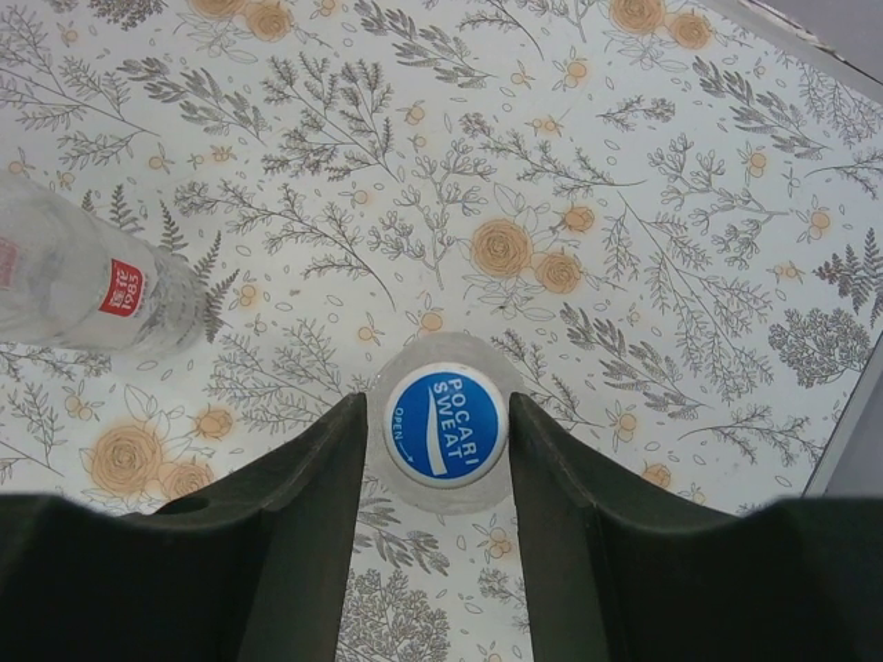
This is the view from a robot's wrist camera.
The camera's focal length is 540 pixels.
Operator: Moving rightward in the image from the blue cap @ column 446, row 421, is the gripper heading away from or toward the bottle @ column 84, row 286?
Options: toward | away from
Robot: away from
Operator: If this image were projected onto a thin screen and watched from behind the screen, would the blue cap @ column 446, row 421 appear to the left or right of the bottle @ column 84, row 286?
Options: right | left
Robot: left
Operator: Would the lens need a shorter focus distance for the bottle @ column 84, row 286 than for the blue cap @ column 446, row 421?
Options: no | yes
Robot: no
